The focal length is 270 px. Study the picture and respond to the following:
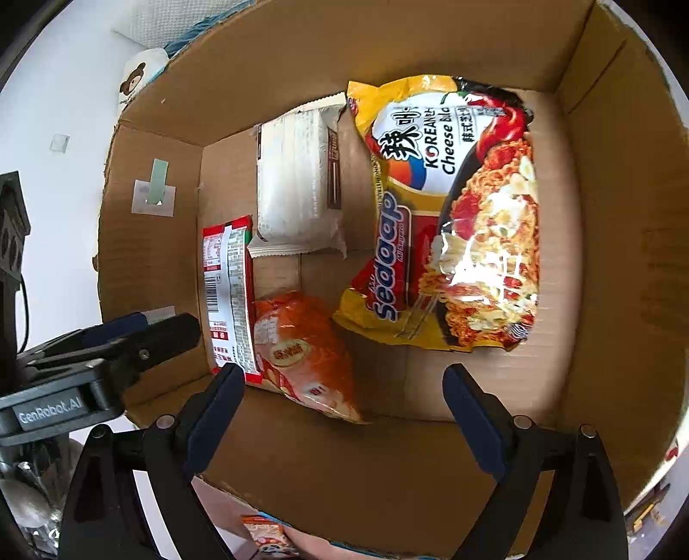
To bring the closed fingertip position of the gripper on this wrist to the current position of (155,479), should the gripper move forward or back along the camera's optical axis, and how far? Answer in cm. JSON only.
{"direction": "back", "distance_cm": 8.9}

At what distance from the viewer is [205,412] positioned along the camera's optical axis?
0.236ft

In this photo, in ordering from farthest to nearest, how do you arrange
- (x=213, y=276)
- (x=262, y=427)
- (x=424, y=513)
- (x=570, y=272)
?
(x=213, y=276) > (x=262, y=427) > (x=570, y=272) > (x=424, y=513)

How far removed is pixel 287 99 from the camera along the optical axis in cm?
16.1

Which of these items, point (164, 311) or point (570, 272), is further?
point (164, 311)

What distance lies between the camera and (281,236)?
0.17 meters

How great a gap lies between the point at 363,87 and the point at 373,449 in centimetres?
22.7

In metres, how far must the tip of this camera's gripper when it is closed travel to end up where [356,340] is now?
0.05

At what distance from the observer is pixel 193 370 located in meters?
0.22

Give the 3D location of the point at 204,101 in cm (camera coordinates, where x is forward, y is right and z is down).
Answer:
(14.5, -10.7, -14.7)

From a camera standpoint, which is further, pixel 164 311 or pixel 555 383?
pixel 164 311

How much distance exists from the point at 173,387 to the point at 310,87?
27.6cm

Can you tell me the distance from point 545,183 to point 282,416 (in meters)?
0.24

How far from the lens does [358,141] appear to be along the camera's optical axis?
16.2cm

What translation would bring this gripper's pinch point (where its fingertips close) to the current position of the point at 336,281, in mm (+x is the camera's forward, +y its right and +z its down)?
(48, -5, -43)

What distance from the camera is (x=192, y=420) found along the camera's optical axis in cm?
6.7

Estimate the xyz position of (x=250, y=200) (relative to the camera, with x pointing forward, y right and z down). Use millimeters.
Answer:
(206, -78, -77)

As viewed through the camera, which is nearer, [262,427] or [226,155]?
[262,427]

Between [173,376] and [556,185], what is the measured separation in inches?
13.20

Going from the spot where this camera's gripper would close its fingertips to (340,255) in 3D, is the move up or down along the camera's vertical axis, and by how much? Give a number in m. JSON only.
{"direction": "up", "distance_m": 0.060}

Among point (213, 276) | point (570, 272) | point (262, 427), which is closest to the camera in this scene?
point (570, 272)

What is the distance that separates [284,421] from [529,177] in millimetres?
208

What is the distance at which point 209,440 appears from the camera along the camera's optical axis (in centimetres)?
6.9

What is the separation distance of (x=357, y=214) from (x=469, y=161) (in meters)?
0.08

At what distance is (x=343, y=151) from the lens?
0.17 metres

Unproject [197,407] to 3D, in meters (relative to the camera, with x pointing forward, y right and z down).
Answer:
(0.073, -0.048, 0.039)

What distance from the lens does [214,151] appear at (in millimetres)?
217
